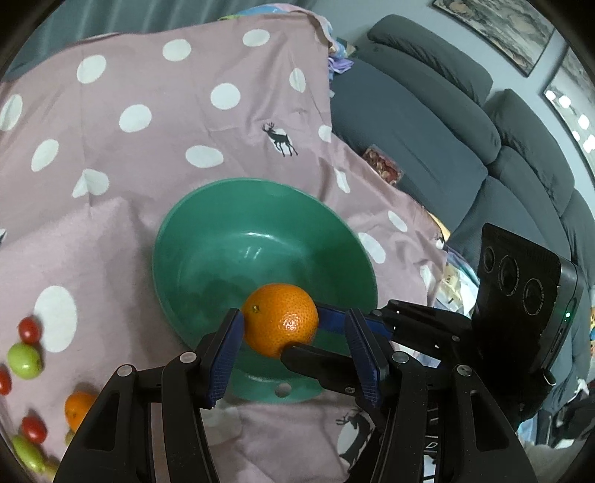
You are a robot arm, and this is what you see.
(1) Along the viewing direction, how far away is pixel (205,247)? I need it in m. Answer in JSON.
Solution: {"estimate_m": 0.237}
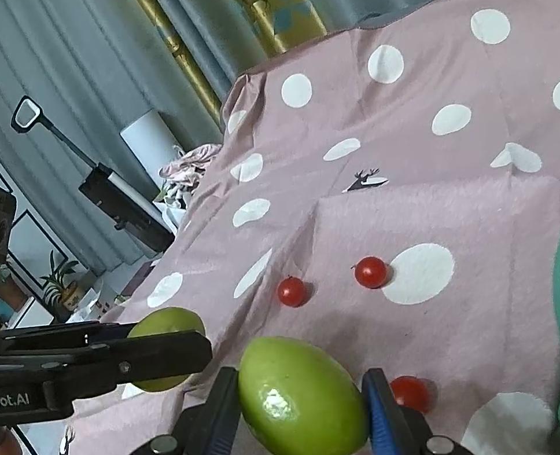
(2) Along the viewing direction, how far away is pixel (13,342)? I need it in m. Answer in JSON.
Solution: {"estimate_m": 0.137}
